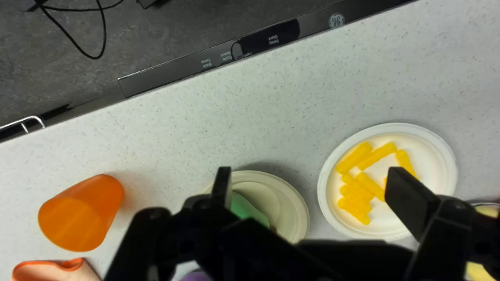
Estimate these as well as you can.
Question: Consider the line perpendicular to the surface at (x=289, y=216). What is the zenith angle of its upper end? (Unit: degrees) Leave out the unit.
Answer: 58

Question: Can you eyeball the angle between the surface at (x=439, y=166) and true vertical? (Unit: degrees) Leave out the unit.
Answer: 51

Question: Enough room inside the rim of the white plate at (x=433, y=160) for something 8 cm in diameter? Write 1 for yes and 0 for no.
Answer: 1

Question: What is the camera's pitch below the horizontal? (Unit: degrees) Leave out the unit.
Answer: 69

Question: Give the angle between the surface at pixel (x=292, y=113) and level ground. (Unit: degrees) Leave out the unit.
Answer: 0

